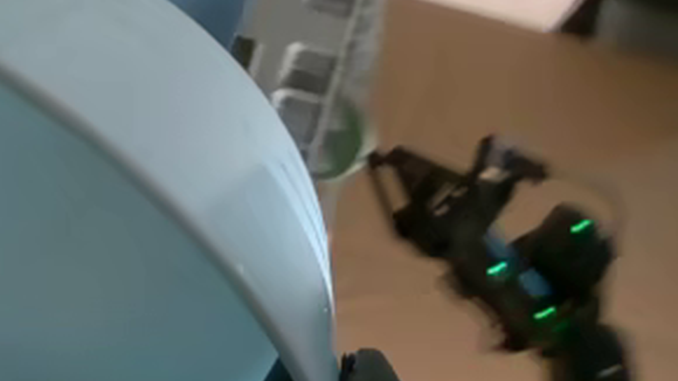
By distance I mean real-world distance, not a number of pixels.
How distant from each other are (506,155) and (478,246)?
91 mm

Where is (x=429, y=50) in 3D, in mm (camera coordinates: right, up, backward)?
(142, 223, -1190)

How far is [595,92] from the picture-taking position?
119.4cm

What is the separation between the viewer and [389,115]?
117.3 centimetres

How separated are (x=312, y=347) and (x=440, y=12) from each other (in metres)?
1.171

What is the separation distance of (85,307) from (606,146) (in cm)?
114.4

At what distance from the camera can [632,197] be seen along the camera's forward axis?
3.850 ft

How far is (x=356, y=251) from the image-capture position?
1128 mm

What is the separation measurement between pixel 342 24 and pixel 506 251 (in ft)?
0.779

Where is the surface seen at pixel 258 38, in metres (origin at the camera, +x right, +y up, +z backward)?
(-0.065, 0.123, -0.605)

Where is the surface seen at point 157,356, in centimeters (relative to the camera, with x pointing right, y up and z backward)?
(-3.3, -3.0, -14.0)

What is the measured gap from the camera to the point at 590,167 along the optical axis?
1177mm

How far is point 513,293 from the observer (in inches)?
25.81

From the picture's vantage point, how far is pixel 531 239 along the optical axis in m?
0.684

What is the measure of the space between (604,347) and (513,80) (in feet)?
2.070

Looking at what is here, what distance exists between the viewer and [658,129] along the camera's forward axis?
3.904 feet

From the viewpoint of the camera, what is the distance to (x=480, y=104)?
118.3 cm
